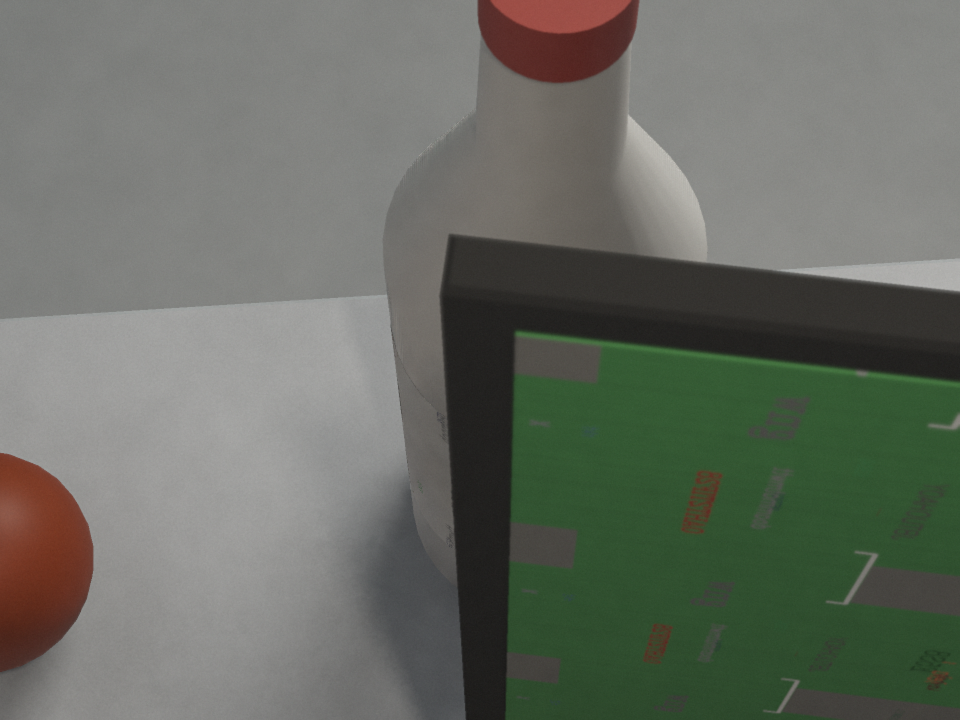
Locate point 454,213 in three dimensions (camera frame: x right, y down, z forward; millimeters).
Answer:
(-5, -32, 419)

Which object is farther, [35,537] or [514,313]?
[35,537]

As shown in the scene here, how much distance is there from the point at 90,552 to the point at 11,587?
1.35 inches

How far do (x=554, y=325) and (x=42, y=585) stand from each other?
0.366 metres

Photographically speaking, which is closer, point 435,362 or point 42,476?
point 435,362

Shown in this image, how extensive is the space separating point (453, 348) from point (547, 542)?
7.4cm

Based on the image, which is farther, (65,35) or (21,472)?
(65,35)

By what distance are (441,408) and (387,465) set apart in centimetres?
16.1

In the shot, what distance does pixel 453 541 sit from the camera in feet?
1.874

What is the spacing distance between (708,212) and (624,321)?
1.477m

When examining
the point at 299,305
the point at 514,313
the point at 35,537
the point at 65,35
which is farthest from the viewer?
the point at 65,35

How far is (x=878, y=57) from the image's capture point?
1746 millimetres

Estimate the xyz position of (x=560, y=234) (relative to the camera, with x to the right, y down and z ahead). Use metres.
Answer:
(0.017, -0.026, 0.408)

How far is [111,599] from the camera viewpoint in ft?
2.019

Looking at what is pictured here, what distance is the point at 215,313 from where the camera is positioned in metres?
0.653

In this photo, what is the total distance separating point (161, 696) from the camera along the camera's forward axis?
1.979ft

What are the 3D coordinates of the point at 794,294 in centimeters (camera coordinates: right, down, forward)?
(3.6, -0.8, 22.4)

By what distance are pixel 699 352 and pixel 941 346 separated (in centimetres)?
2.8

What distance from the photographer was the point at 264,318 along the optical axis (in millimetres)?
652

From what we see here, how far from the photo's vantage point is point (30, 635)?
56.6cm

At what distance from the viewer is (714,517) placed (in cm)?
28.5

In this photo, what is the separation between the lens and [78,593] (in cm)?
57.7

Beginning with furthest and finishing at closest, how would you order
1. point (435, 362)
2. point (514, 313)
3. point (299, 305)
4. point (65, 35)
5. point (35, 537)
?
point (65, 35), point (299, 305), point (35, 537), point (435, 362), point (514, 313)
